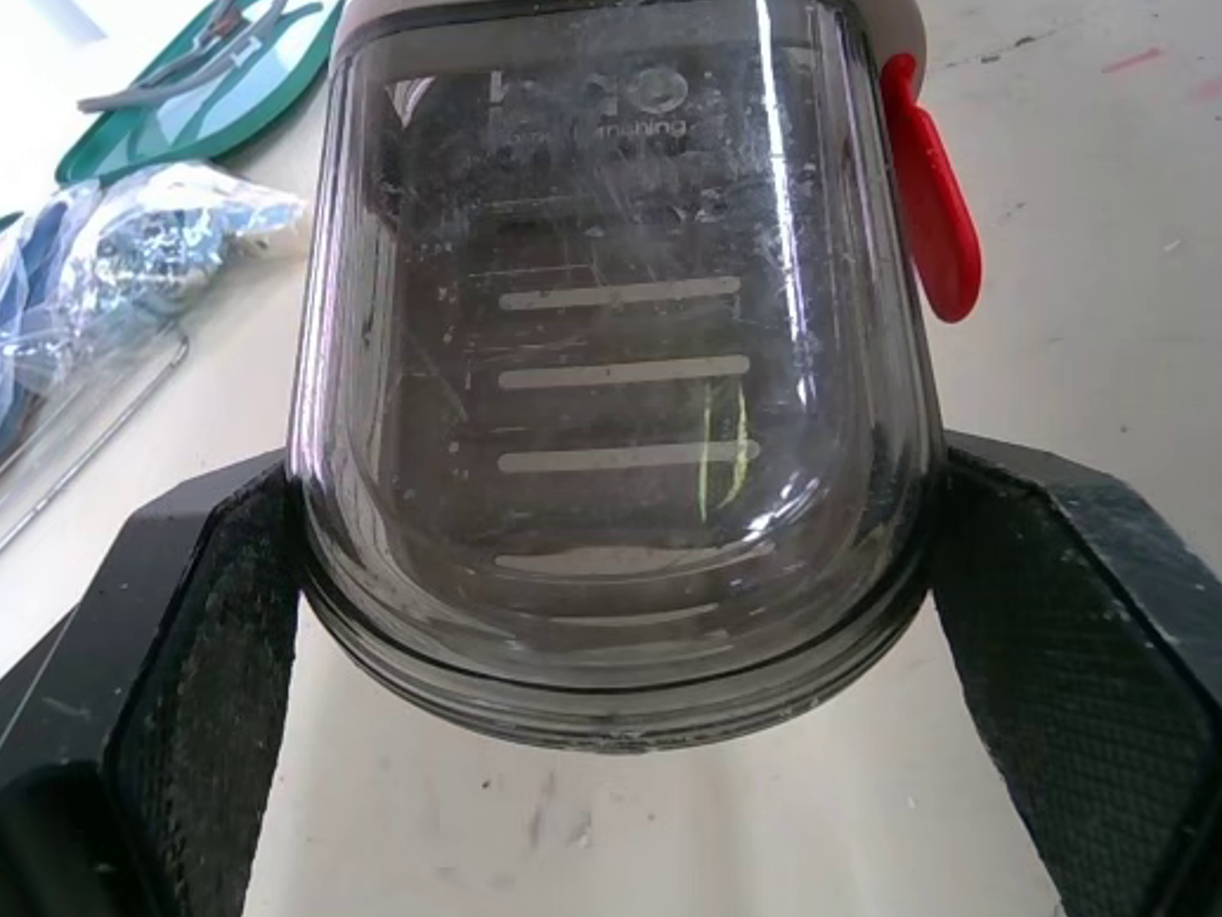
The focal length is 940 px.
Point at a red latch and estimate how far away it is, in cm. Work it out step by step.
Position in the image: (934, 187)
Edges: (885, 64), (968, 315)
Apparent size = sqrt((968 - 885)^2 + (315 - 64)^2) = 264 px
Real size ≈ 3.0 cm
Depth = focal length * real size / apparent size = 940 * 3.0 / 264 = 10.7 cm
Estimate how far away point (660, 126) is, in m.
0.094
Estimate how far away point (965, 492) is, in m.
0.086
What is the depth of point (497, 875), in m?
0.169
